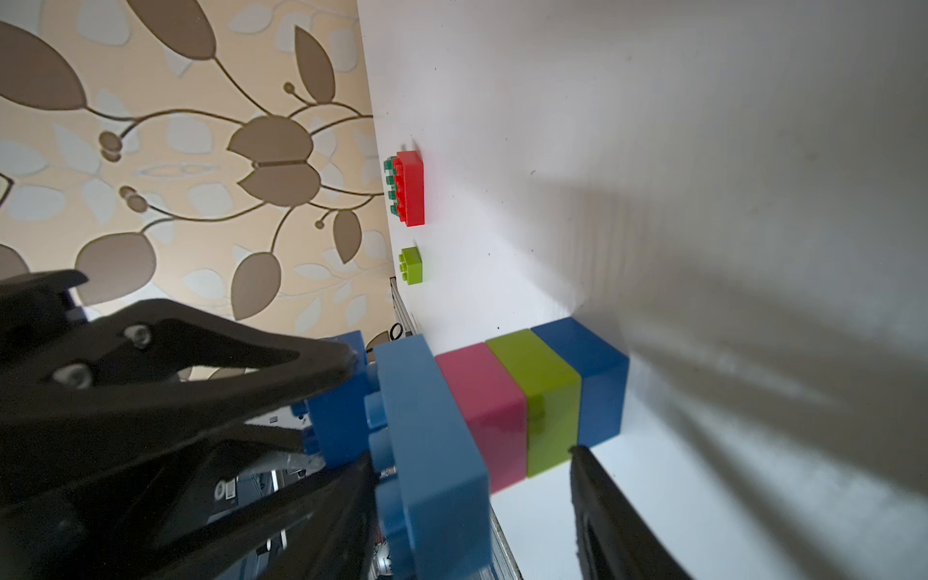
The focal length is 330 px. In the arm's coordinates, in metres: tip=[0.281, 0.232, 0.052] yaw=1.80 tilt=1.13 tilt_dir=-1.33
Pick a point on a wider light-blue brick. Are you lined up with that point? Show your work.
Wider light-blue brick: pixel (431, 451)
Where the gripper would land if lowered straight down: (605, 410)
Error right in the image ≈ 0.008 m, after correcting for the viewing angle (in raw pixels, the point is left of the landing spot)
Error up in the image ≈ 0.025 m, after correcting for the viewing angle (in raw pixels, the point is below the landing spot)
Image right, in the arm's axes = (cos(yaw), sin(yaw)) = (cos(1.80), sin(1.80)) = (-0.227, 0.974)
Image up, in the arm's axes = (-sin(yaw), cos(yaw)) = (-0.974, -0.227)
Move = error right × image right + error up × image up = 0.008 × (-0.227, 0.974) + 0.025 × (-0.974, -0.227) = (-0.026, 0.002) m
Goal = tip + move = (0.281, 0.232) + (-0.026, 0.002) = (0.255, 0.234) m
Length of the move = √((-0.026)² + 0.002²) = 0.026 m
Lined up (within 0.02 m)? 0.026 ≥ 0.02, so no
